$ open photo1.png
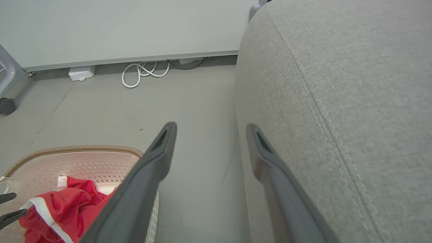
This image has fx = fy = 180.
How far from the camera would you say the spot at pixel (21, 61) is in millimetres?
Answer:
624
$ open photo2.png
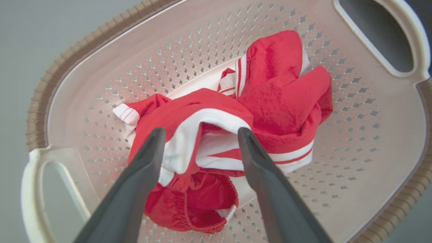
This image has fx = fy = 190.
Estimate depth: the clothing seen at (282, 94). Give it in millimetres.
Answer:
172
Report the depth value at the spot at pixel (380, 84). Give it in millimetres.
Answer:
179
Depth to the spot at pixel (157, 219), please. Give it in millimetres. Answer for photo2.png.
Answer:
204
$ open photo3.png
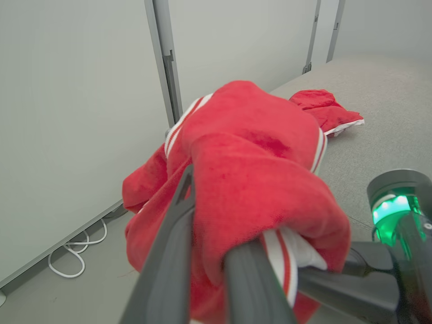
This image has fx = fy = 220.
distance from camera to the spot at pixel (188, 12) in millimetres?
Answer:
658
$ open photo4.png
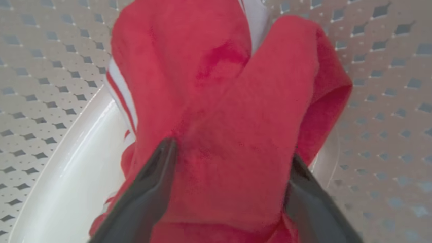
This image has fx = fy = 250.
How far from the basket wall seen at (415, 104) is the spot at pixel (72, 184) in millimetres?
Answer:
228
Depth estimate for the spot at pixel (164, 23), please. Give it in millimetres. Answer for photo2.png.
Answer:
167
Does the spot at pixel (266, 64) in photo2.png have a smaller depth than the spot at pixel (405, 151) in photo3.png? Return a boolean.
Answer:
True
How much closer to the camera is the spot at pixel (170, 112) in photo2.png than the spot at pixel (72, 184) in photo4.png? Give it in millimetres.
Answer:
47
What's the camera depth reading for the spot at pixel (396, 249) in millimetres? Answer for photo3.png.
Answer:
118
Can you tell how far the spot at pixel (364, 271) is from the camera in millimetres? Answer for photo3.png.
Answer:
117
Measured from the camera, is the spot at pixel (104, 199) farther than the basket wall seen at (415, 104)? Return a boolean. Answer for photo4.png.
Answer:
True
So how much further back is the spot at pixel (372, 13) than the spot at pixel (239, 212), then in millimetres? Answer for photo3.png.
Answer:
1002
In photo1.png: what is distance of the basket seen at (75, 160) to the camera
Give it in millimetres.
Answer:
347
